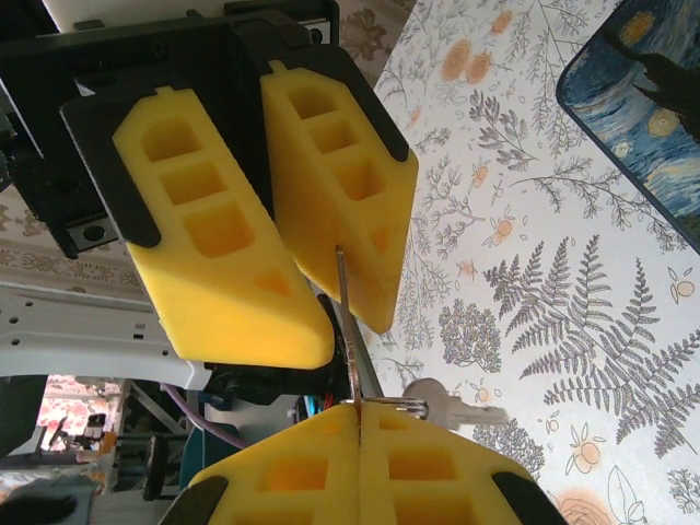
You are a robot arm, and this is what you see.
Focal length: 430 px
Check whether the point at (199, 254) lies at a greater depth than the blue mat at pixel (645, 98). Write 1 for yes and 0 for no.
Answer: 0
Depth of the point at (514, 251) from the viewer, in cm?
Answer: 30.4
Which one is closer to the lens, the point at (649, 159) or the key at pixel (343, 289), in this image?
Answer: key at pixel (343, 289)
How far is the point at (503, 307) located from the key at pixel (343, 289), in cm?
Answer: 23.6
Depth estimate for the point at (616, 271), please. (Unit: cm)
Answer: 23.8
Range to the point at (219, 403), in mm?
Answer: 826
